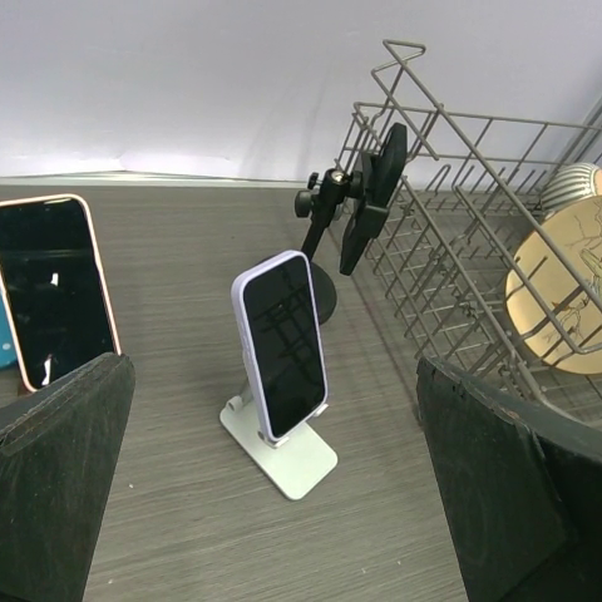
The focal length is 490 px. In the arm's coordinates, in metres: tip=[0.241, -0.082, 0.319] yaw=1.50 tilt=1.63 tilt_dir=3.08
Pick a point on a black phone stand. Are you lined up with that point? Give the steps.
Black phone stand: pixel (374, 178)
Spot straight below the gripper: (186, 600)
Error right in the image ≈ 0.118 m
Error up in the image ≈ 0.308 m
Image right, in the arm's axes = (cos(yaw), sin(yaw)) = (cos(1.50), sin(1.50)) = (0.071, 0.997)
Image up, in the arm's axes = (-sin(yaw), cos(yaw)) = (-0.997, 0.071)
Move = error right * image right + error up * image up = 0.118 * (0.071, 0.997) + 0.308 * (-0.997, 0.071) = (-0.299, 0.140) m
New position = tip + move = (0.241, -0.082) + (-0.299, 0.140) = (-0.058, 0.058) m
Length of the move = sqrt((-0.299)^2 + 0.140^2) = 0.330 m
Lined up (within 0.02 m)? 0.330 >= 0.02, so no
